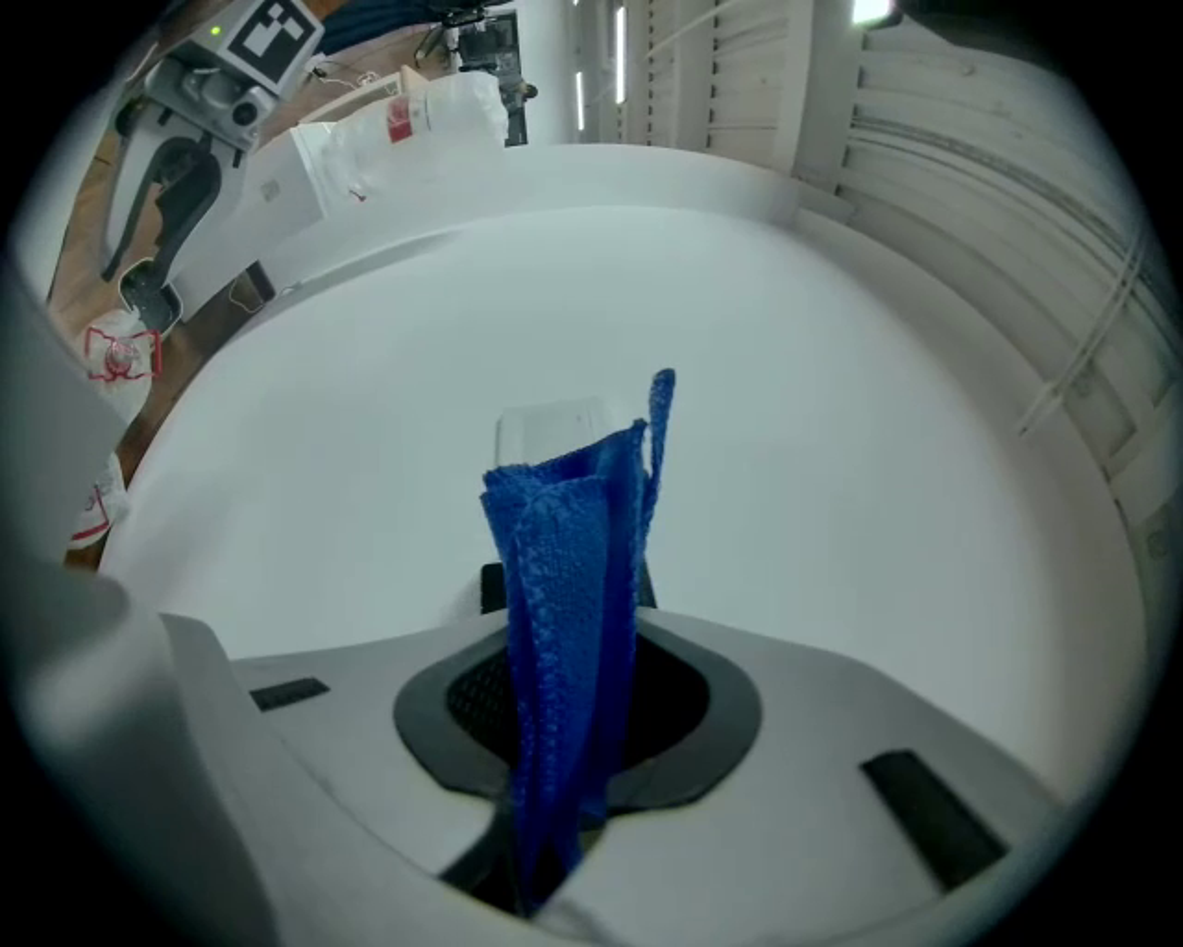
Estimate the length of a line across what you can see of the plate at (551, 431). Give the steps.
True span ~ 8.9 cm
Edge pixels: (494, 440), (617, 423)
Span in pixels = sqrt((617 - 494)**2 + (440 - 423)**2) = 124 px
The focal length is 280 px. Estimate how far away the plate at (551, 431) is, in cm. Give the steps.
Distance = focal length * true span / span in pixels = 280 * 8.9 / 124 = 20.1 cm
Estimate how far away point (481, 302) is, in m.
0.34
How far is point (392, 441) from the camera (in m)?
0.20
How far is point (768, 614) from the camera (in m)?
0.13
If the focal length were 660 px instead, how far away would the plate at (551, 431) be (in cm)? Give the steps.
Distance = focal length * true span / span in pixels = 660 * 8.9 / 124 = 47.4 cm
